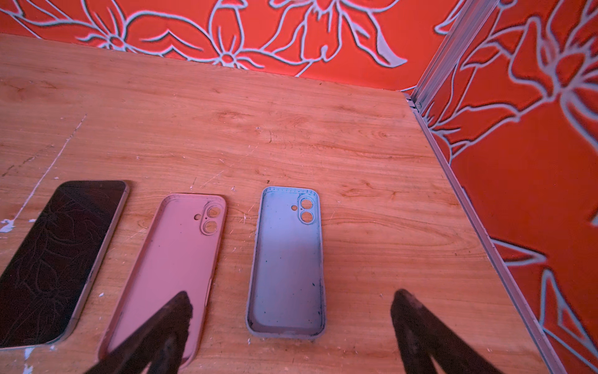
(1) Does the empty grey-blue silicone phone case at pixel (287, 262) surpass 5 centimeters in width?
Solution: Yes.
